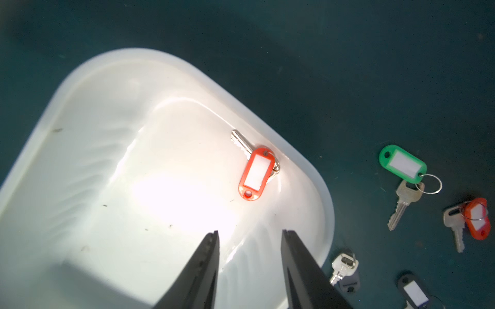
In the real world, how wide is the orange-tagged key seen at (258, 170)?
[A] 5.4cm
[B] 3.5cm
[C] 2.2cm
[C]
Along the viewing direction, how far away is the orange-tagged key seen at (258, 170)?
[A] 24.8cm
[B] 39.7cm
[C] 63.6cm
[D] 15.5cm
[D]
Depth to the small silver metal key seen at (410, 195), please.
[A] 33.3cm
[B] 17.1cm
[B]
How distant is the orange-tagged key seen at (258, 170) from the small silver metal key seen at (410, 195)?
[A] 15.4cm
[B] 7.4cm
[A]
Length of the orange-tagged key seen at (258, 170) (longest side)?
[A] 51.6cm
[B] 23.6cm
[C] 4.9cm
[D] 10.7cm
[C]
